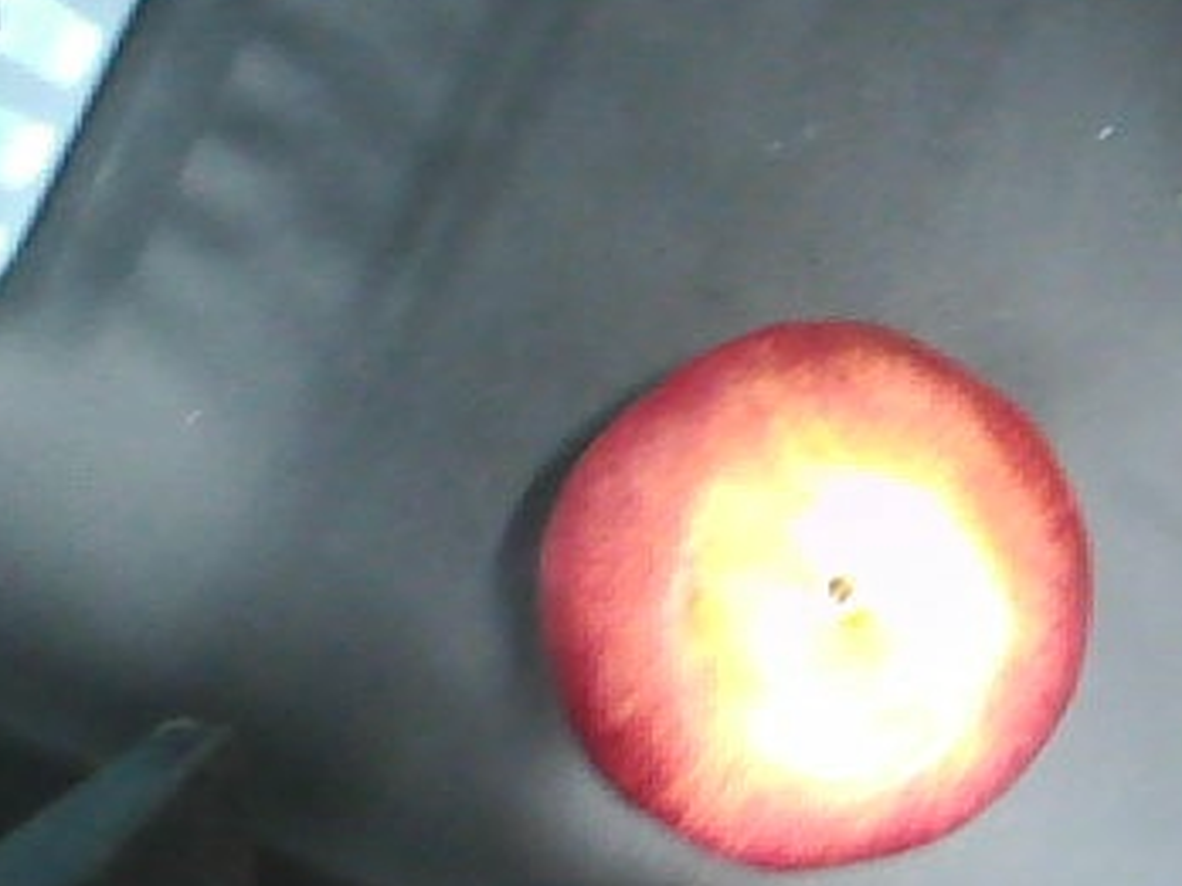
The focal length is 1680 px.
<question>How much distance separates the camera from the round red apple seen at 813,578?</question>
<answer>22.4 cm.</answer>
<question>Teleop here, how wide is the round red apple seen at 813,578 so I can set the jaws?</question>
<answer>7.9 cm.</answer>
